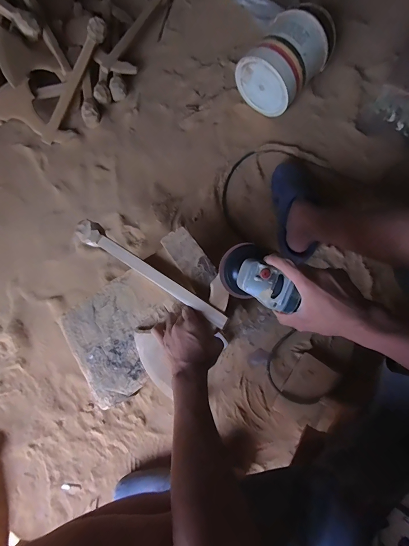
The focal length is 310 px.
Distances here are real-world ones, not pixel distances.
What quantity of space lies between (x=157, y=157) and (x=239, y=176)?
0.783 ft

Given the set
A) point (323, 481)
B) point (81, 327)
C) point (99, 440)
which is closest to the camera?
point (323, 481)

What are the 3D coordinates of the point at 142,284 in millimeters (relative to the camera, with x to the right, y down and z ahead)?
(-127, 24, 627)

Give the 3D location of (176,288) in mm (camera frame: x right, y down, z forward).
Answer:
(-53, 30, 586)

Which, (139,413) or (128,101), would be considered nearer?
(139,413)

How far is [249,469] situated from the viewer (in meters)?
0.66

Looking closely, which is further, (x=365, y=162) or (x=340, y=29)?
(x=340, y=29)

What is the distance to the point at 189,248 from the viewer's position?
63.4cm

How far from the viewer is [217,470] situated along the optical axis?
362 millimetres

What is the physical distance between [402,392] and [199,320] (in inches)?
12.45

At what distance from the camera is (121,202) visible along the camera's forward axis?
0.85 meters

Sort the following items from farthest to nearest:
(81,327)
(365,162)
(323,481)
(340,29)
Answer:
1. (340,29)
2. (365,162)
3. (81,327)
4. (323,481)

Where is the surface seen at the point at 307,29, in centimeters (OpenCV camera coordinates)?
(26.1, -61.6, 77.9)

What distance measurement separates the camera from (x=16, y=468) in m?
0.68

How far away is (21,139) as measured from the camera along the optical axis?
0.92 meters

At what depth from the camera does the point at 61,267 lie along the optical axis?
0.80m

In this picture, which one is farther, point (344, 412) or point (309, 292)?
point (344, 412)

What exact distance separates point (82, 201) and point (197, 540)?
0.80m

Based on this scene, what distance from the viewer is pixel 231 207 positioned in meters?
0.84

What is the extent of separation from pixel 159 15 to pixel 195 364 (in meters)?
1.13

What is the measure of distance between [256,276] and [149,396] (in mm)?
429

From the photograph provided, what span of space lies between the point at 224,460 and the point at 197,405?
77 millimetres

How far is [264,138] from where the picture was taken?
0.92 meters
